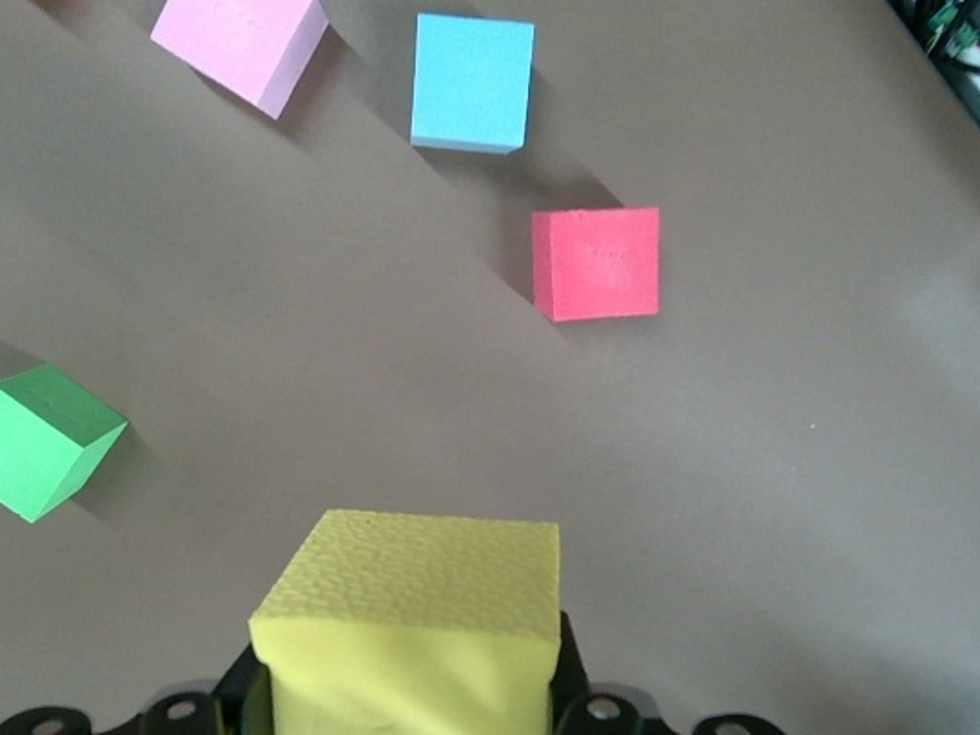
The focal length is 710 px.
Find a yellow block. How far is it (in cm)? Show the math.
Location: (405, 634)
Opposite edges: (273, 671), (552, 671)
Size in the image = 552 - 273 = 279 px
True size ≈ 5.2 cm
Distance = focal length × true size / size in the image = 710 × 5.2 / 279 = 13.2 cm
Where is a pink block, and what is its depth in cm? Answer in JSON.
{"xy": [240, 20], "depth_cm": 34.9}
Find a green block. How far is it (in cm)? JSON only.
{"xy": [39, 434], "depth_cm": 39.8}
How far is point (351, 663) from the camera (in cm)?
12.9
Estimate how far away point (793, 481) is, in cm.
50.5
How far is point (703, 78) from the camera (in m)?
0.427
